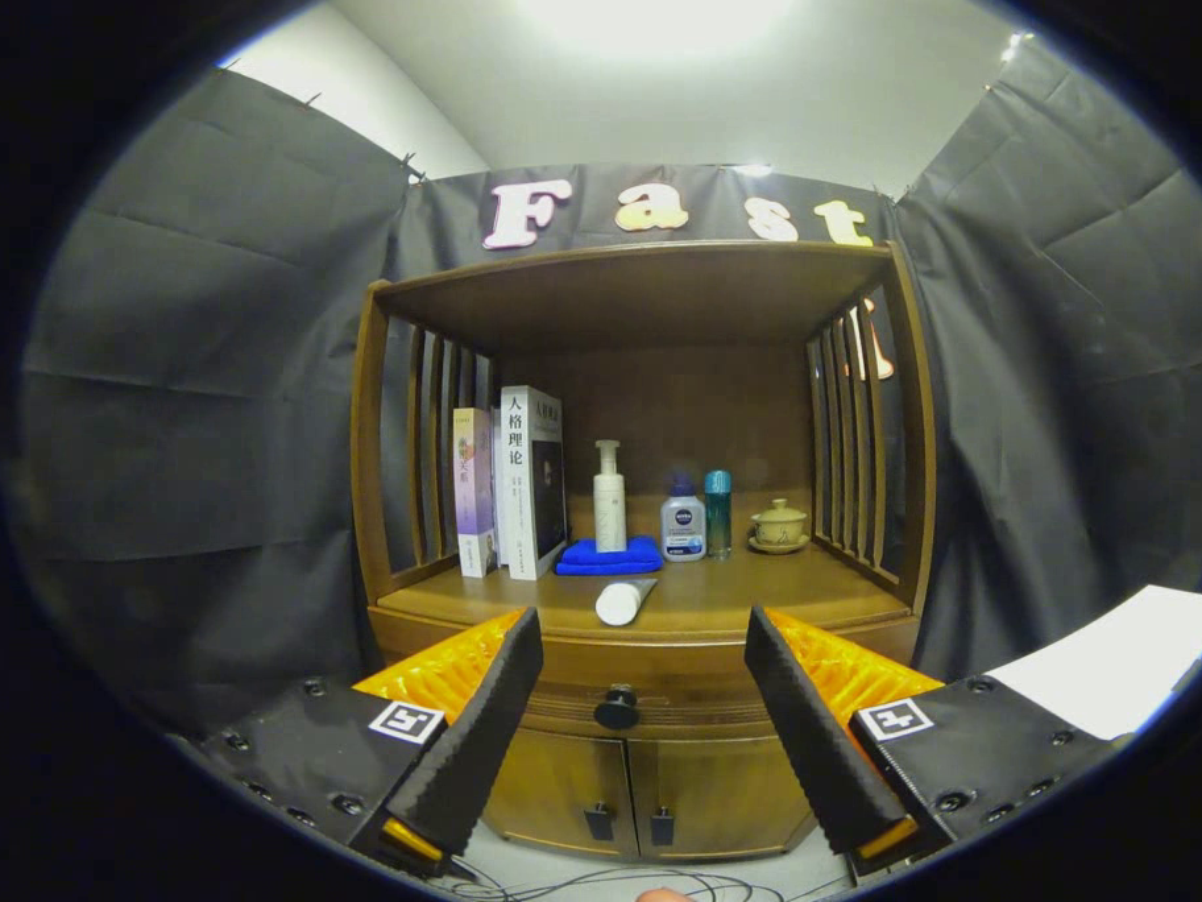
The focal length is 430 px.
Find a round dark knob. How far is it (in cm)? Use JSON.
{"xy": [616, 712], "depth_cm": 31.3}
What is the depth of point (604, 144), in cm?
230.4
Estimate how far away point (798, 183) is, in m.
1.649
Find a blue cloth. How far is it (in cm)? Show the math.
Position in the image: (580, 561)
Edges: (558, 560), (660, 553)
Span in pixels = sqrt((660 - 558)^2 + (560 - 553)^2) = 102 px
True span ≈ 13.1 cm
Depth = focal length * true span / span in pixels = 430 * 13.1 / 102 = 55.2 cm
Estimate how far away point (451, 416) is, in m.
0.545
